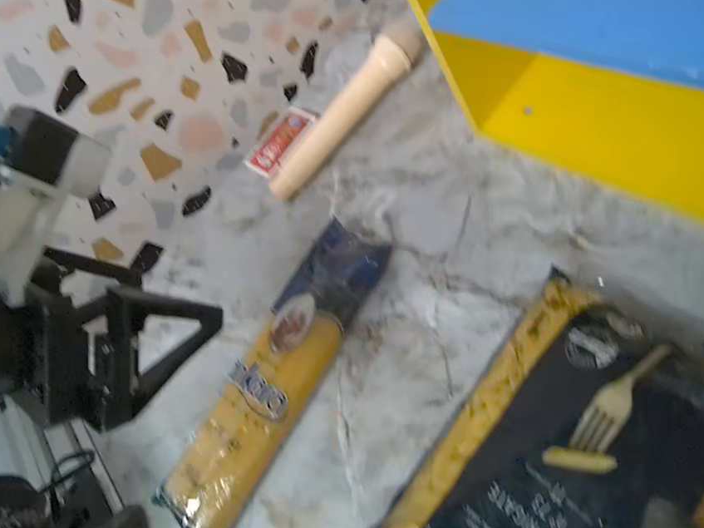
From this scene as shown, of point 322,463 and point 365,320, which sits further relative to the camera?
point 365,320

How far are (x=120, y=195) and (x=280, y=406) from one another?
1.280 feet

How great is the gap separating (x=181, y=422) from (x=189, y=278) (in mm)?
164

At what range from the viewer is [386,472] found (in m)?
0.424

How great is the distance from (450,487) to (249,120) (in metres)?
0.581

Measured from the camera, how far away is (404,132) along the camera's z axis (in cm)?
59.2

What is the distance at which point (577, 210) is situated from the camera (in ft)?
1.441

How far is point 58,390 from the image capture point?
0.971 ft

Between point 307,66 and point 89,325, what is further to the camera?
point 307,66

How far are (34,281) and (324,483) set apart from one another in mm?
246

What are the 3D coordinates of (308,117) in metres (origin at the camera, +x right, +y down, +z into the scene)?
(-0.050, -0.166, 0.664)

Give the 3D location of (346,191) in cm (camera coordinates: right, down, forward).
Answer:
(-0.5, -7.4, 59.4)

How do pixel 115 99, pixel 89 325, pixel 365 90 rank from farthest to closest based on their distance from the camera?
pixel 115 99, pixel 365 90, pixel 89 325

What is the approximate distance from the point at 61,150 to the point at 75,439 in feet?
1.351

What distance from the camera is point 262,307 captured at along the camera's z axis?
576 millimetres

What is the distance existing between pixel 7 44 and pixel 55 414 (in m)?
0.466

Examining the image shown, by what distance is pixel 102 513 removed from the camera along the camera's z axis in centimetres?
54.5

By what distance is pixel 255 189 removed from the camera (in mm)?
679

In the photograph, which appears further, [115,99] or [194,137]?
[194,137]

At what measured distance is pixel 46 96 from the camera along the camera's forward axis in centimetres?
63.6

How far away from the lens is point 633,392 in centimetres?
29.2

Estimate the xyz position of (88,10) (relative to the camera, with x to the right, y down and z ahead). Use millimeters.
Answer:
(-292, -267, 628)

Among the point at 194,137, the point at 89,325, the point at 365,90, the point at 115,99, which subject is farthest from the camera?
the point at 194,137
